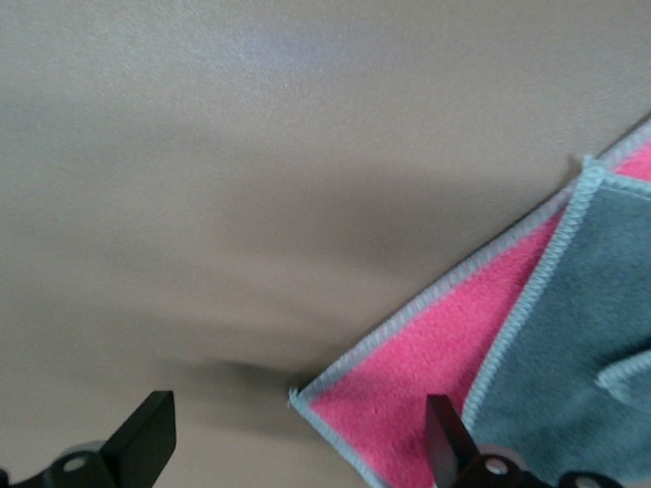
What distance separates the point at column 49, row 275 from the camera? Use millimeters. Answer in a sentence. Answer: Relative to the camera, the point at column 49, row 275 sits at a depth of 172 mm.
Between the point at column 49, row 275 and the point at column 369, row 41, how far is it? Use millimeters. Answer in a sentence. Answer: The straight-line distance between the point at column 369, row 41 and the point at column 49, row 275 is 153 mm.
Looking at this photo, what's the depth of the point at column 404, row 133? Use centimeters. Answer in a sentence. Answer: The range from the camera to the point at column 404, row 133 is 15.3 cm.
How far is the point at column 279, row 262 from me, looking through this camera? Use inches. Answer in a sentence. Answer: From the lens, the point at column 279, row 262 is about 6.6 in away.
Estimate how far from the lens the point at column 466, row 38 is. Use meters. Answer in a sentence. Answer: Looking through the camera, the point at column 466, row 38 is about 0.145 m away.
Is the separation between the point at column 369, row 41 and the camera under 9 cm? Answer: No
